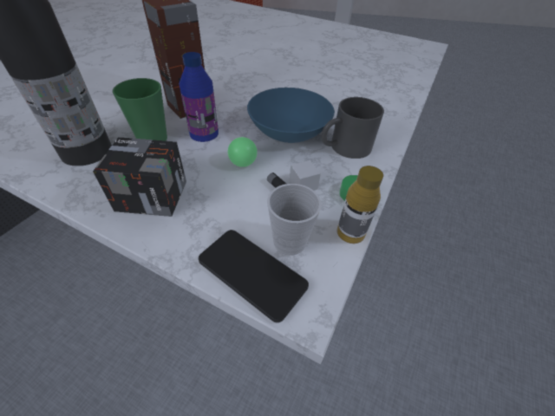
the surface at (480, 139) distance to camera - 181.5 cm
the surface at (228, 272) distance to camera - 40.2 cm
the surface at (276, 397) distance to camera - 88.5 cm
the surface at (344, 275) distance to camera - 41.6 cm
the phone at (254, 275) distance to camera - 40.1 cm
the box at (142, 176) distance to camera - 41.4 cm
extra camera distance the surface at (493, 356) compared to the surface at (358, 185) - 59.7 cm
